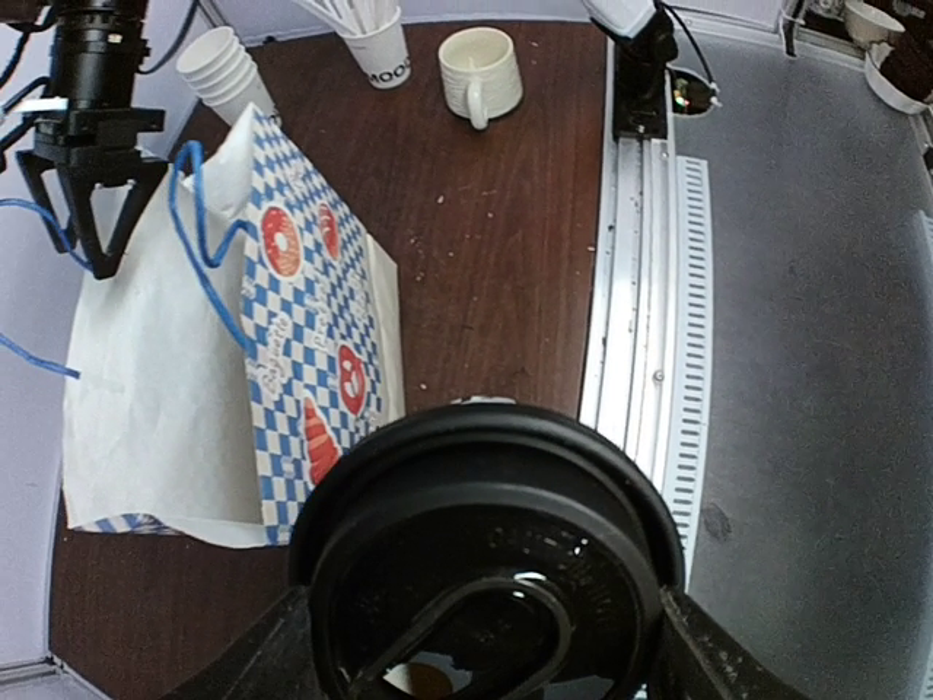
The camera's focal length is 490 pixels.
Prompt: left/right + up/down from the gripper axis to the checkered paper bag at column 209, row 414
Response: left 221 mm, then down 95 mm

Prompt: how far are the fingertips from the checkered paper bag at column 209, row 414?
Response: 340 mm

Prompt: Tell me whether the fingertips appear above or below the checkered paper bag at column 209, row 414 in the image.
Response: below

